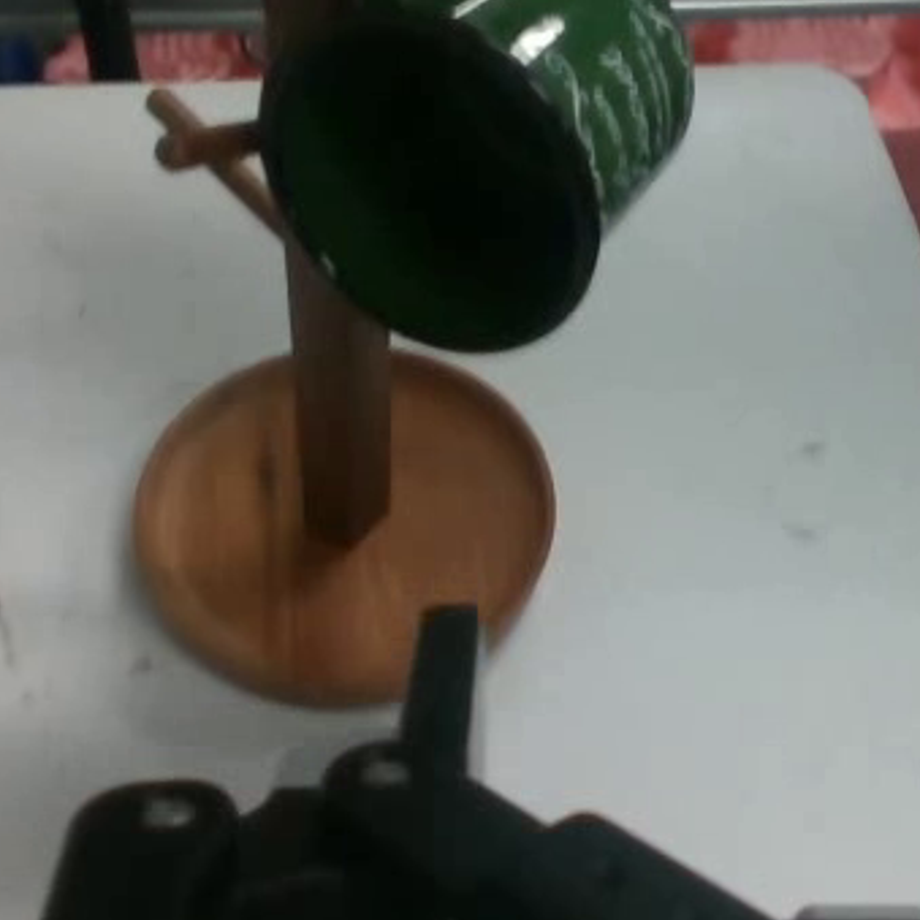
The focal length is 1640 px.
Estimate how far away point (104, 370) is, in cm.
64.8
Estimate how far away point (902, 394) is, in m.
0.67
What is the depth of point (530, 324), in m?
0.39
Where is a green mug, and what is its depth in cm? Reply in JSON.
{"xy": [460, 139], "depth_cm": 46.7}
